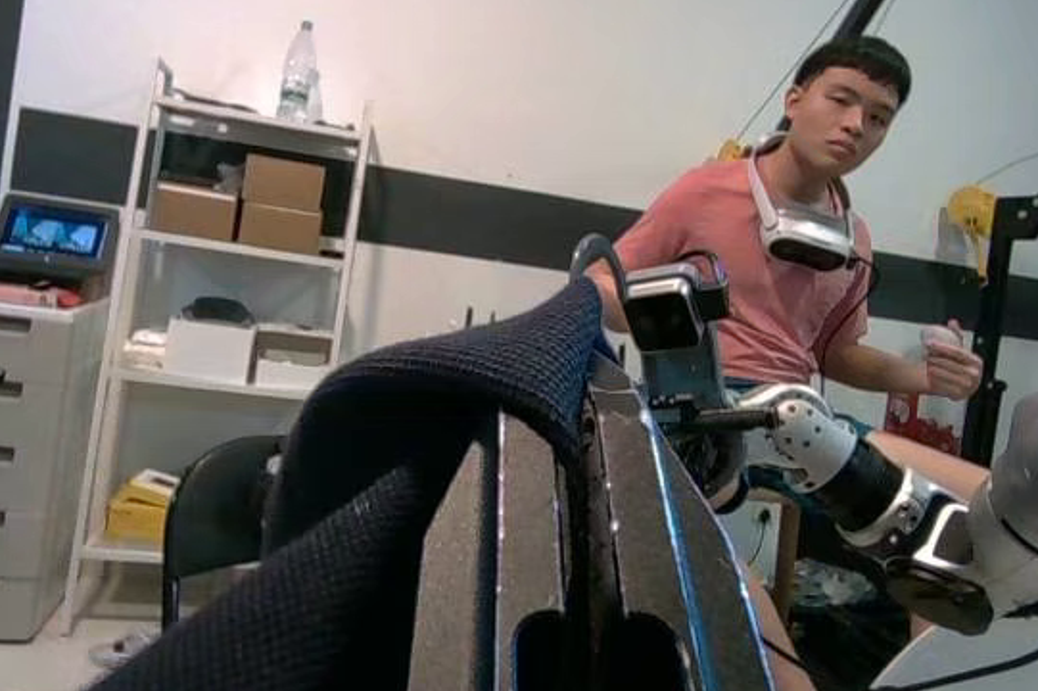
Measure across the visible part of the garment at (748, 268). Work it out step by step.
True size ≈ 33.6 cm
Edge pixels: (671, 187), (824, 349)
Apparent size = √((824 − 671)² + (349 − 187)²) = 223 px
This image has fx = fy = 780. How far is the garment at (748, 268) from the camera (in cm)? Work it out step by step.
Depth = focal length × true size ÷ apparent size = 780 × 33.6 ÷ 223 = 117.5 cm
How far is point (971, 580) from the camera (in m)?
0.42
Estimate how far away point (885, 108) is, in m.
1.05
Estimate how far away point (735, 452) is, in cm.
44.5
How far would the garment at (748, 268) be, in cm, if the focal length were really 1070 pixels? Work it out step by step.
Depth = focal length × true size ÷ apparent size = 1070 × 33.6 ÷ 223 = 161.2 cm
